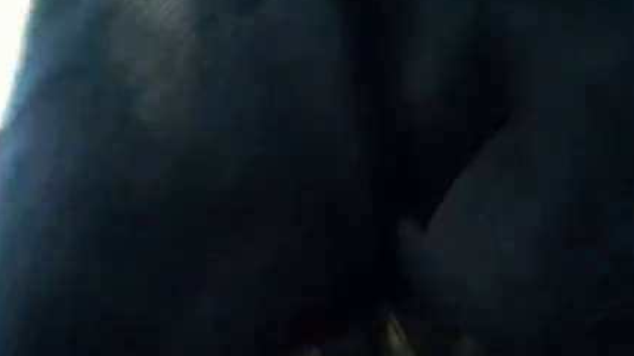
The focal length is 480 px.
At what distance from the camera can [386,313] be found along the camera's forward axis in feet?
0.277

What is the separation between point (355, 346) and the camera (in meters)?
0.068

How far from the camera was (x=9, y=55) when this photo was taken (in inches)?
6.41

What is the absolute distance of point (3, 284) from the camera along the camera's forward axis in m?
0.079

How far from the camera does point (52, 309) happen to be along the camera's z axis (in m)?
0.080

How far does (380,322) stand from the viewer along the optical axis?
0.085 metres

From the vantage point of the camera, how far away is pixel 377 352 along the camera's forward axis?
86 millimetres
